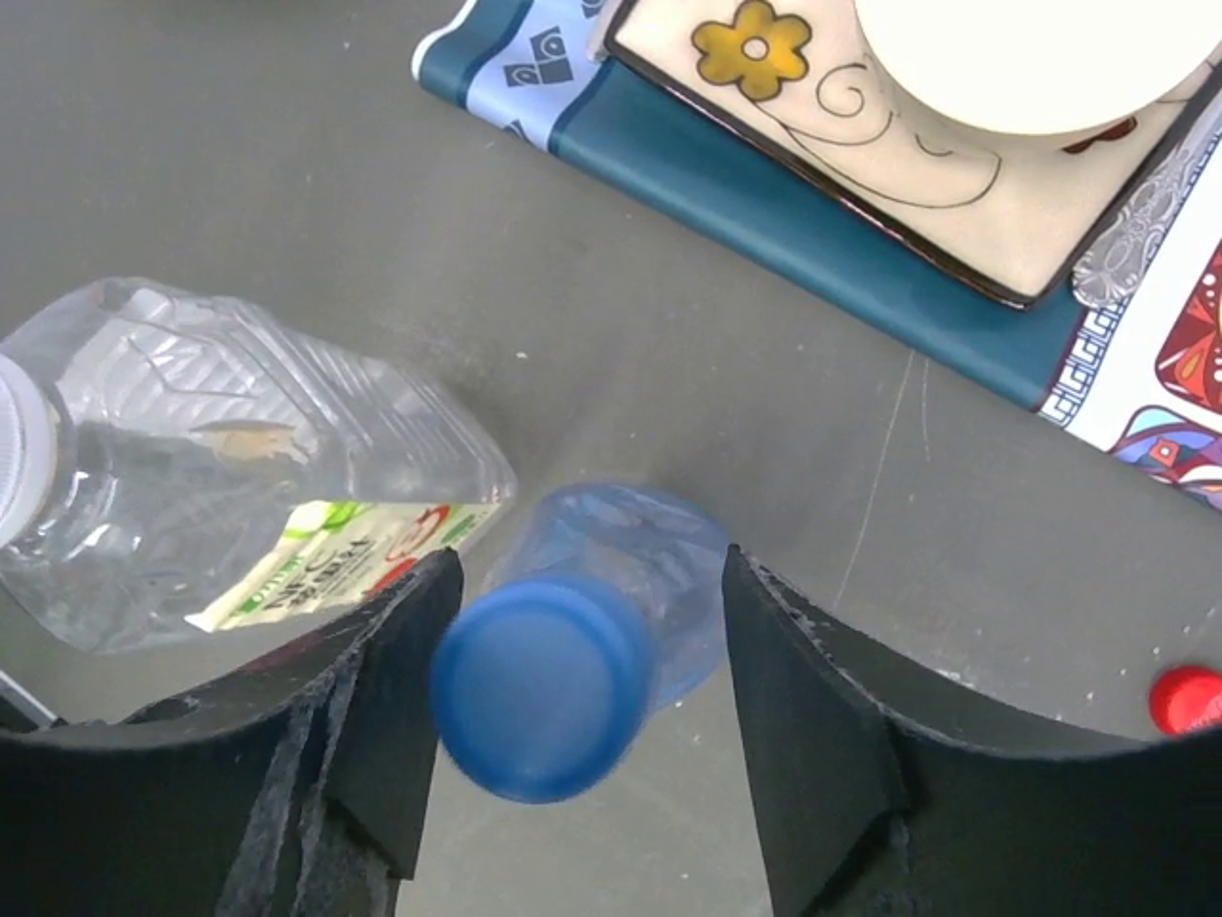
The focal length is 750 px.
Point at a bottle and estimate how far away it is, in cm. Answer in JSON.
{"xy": [214, 469], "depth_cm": 16.2}
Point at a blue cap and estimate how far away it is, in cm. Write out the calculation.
Position in the image: (541, 679)
Edge pixels: (543, 577), (543, 801)
Span in the image = 801 − 577 = 224 px
Actual span ≈ 3.2 cm
Distance = focal length × actual span ÷ span in the image = 750 × 3.2 ÷ 224 = 10.7 cm
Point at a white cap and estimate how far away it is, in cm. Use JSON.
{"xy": [27, 428], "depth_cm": 13.2}
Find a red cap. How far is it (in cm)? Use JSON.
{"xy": [1186, 696], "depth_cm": 27.4}
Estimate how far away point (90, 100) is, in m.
0.39
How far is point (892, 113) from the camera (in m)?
0.30
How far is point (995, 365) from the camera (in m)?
0.29
